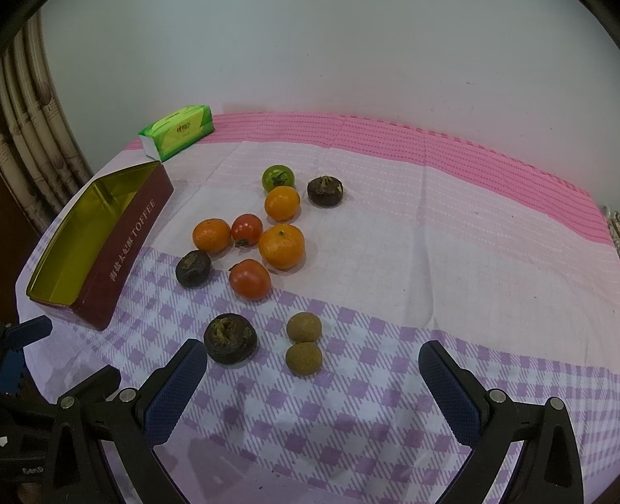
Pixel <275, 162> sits 34.4 centimeters from the camera.
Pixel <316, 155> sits 35.0 centimeters from the camera.
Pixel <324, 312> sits 19.6 centimeters from the camera.
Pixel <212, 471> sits 11.8 centimeters from the camera.
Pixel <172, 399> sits 6.8 centimeters from the camera.
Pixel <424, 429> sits 12.9 centimeters from the camera.
